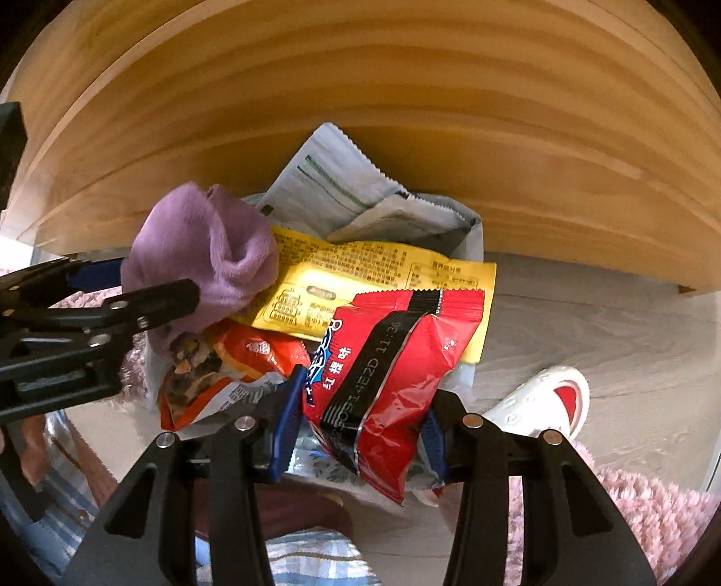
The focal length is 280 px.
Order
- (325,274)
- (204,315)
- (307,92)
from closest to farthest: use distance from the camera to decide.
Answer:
1. (307,92)
2. (204,315)
3. (325,274)

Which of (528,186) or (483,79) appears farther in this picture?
(528,186)

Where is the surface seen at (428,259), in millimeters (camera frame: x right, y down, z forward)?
(43, -24, 165)

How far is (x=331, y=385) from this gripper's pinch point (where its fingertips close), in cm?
3.3

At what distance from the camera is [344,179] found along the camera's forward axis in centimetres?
15.4

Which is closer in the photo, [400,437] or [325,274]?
[400,437]

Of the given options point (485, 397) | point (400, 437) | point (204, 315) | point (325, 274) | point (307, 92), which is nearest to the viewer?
point (400, 437)

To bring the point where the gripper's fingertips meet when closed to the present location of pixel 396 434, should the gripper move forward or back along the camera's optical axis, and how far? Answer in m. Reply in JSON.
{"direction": "back", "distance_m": 0.046}

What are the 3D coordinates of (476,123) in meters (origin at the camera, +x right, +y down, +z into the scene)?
(0.061, -0.091, 0.114)

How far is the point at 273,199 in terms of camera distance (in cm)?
17.7

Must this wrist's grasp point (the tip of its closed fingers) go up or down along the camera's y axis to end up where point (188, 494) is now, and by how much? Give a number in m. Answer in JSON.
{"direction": "down", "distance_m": 0.020}

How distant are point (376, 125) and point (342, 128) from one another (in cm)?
1.9

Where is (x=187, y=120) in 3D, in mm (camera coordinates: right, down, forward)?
(-103, -108, 118)

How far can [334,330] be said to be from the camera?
0.114m

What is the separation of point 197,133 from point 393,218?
143mm

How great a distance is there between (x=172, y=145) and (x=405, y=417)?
212 millimetres

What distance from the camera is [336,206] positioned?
17.6 cm

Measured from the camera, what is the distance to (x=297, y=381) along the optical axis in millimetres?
102

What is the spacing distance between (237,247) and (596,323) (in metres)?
0.453

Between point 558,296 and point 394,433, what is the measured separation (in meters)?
0.348

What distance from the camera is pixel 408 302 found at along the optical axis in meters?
0.115

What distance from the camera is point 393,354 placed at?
0.095 m

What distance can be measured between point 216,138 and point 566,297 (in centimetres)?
42.7

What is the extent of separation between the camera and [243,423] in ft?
0.242

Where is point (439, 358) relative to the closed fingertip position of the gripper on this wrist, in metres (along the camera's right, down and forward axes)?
(0.027, -0.016, -0.035)

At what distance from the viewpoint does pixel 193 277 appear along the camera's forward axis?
0.121 metres
